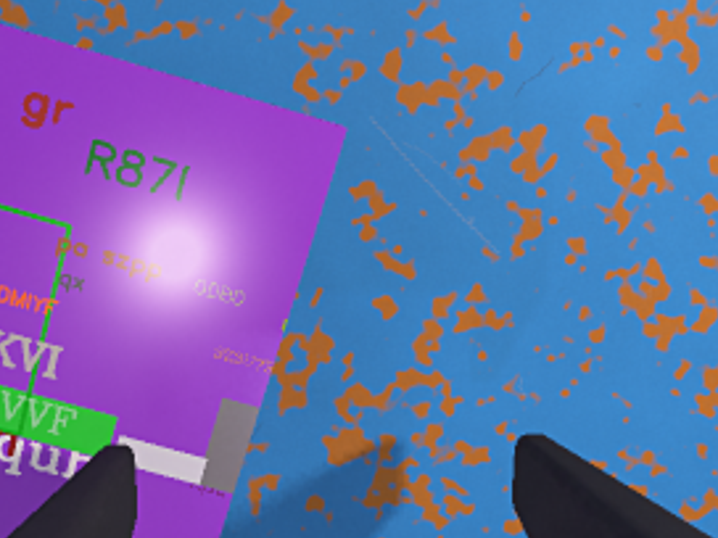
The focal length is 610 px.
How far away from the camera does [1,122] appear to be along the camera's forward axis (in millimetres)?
110

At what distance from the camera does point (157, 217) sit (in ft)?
0.391

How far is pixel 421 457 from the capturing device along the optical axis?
152 millimetres

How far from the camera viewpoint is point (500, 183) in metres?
0.136

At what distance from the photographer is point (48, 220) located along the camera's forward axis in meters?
0.116

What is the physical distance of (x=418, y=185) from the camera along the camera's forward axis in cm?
13.4

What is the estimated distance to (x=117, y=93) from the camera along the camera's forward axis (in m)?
0.111

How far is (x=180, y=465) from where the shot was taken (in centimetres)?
13.5

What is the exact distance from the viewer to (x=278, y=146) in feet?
0.388

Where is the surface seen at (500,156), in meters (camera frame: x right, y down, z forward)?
(0.029, -0.025, 0.135)
